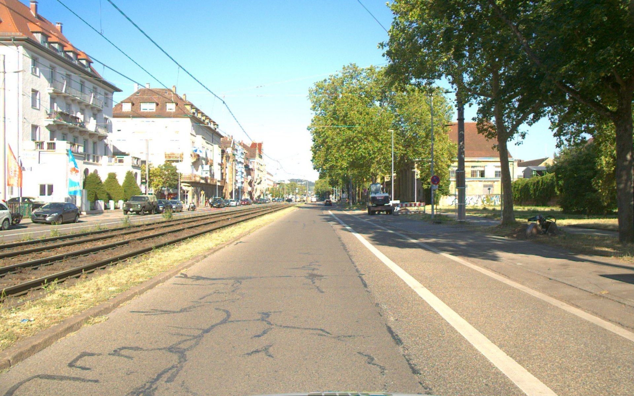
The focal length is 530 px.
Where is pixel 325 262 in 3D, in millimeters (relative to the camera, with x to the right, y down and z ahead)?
(67, 1549, 12745)

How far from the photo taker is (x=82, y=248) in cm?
1685

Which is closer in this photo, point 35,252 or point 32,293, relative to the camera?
point 32,293

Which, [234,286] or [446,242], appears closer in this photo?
[234,286]

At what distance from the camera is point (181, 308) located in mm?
7377

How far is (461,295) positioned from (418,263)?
427 cm

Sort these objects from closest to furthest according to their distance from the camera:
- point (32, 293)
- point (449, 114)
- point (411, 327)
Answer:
point (411, 327), point (32, 293), point (449, 114)

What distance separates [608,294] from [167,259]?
9001 mm

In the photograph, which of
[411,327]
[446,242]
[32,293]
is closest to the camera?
[411,327]

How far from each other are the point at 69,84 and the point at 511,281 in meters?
62.5

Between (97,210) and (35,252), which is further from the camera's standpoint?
(97,210)

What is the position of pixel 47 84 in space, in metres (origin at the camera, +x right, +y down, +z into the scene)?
(-29.04, -11.16, 56.40)

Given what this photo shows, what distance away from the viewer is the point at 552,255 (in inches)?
563

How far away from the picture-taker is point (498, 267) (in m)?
12.6

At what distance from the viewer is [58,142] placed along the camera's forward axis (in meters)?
51.4

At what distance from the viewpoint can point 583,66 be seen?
15395mm

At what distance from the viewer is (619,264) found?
12428 mm

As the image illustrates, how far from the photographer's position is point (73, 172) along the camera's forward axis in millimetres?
48148

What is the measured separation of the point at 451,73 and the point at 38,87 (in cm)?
4605

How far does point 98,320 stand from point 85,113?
65932 mm

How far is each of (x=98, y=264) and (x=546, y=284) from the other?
30.2 ft

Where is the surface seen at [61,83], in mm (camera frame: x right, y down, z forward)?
(-29028, -11759, 59325)

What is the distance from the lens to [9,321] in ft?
20.5
